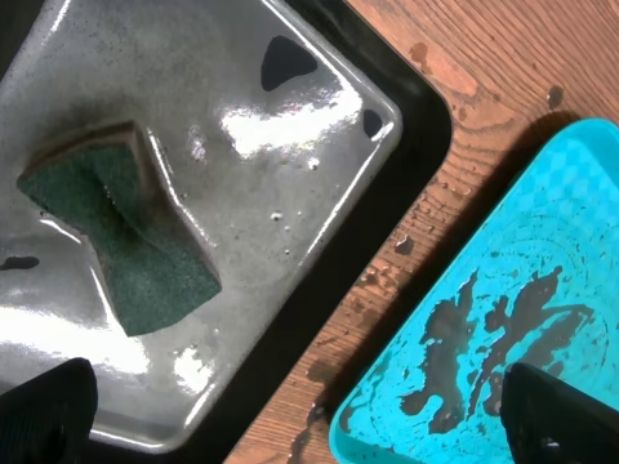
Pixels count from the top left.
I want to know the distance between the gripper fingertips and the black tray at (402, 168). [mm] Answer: 160 millimeters
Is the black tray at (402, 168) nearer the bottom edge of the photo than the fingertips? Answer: no
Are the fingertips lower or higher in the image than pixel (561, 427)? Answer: higher
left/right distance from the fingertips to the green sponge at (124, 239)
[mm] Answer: 75 millimeters to the left
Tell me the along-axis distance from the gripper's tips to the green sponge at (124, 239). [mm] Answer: 91 millimeters
